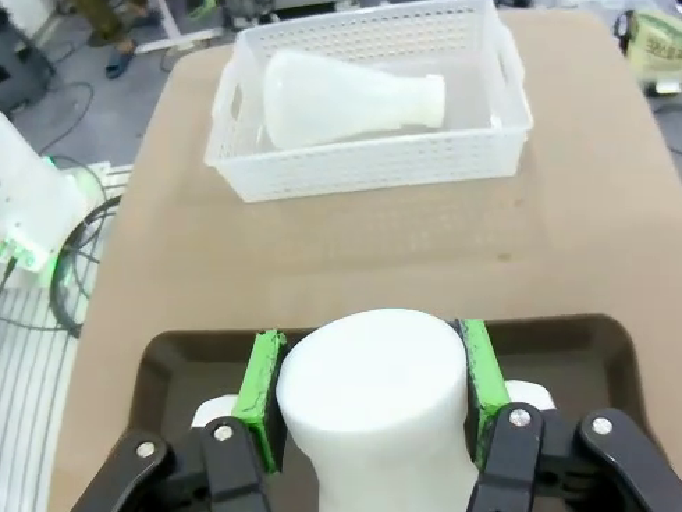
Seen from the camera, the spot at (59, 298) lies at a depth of 66.2 centimeters.
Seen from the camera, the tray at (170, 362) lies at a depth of 41.2 centimeters.
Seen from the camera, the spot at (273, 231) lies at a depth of 47.1 centimeters.
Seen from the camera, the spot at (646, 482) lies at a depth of 7.8 centimeters.
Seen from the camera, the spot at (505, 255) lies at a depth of 40.4 centimeters.
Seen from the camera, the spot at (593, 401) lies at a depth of 32.4 centimeters.
